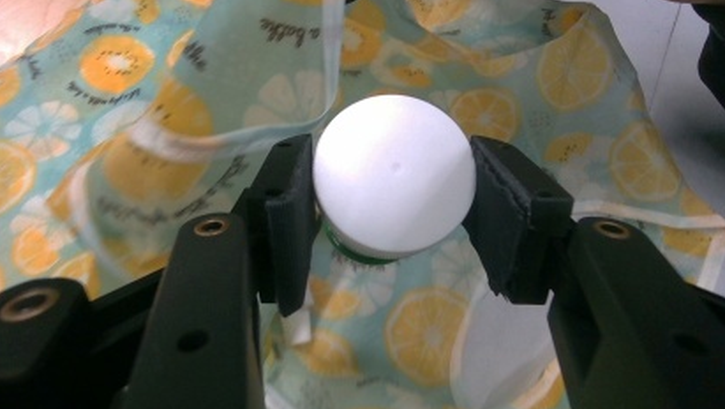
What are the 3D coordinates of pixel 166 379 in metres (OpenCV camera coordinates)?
(-0.023, 0.020, 0.044)

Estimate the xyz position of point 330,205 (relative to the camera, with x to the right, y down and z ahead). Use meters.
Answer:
(-0.007, 0.000, 0.084)

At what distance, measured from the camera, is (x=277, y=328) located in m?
0.198

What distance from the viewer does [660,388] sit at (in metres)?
0.044

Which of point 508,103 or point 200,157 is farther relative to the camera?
point 508,103

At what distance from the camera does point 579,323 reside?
7.0 centimetres

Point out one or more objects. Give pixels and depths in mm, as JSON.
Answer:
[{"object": "white-capped bottle", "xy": [392, 177], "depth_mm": 85}]

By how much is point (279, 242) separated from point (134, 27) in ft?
0.927

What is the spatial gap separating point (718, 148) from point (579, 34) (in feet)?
0.521

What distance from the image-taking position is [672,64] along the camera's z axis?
11.76 inches

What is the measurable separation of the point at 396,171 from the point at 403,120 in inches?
0.51

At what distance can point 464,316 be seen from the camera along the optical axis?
21.6 centimetres

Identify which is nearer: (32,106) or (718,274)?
(718,274)

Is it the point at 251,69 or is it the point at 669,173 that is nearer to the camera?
the point at 251,69

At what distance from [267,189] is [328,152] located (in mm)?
17

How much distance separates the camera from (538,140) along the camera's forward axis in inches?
10.12

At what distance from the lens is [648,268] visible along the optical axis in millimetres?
62

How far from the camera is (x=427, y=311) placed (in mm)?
217
